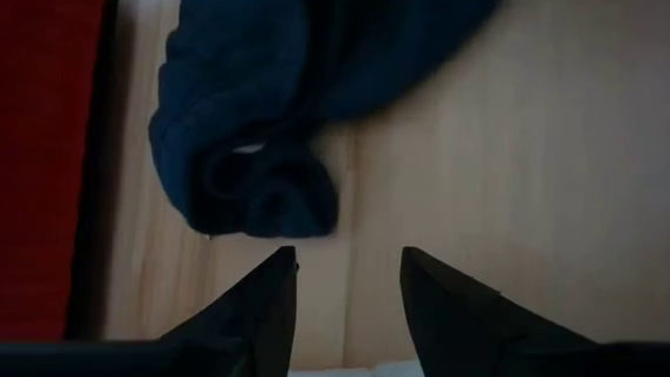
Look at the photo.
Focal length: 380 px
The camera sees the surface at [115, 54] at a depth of 46.5 cm.
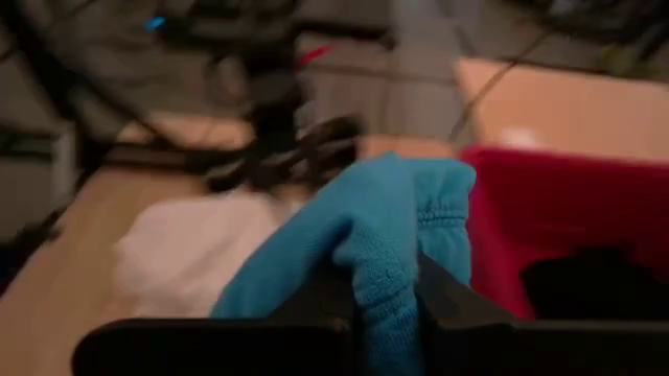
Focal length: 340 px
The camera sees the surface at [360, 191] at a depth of 8.8 cm.
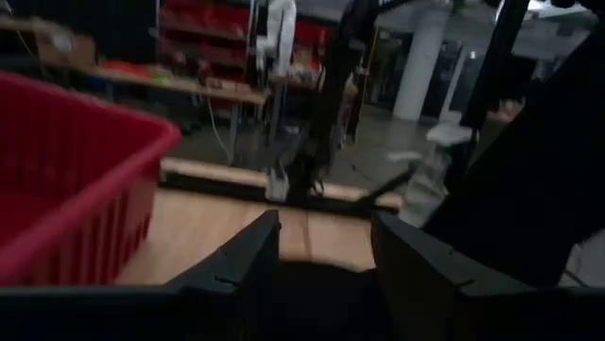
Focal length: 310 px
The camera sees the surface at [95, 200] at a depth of 32.1 cm.
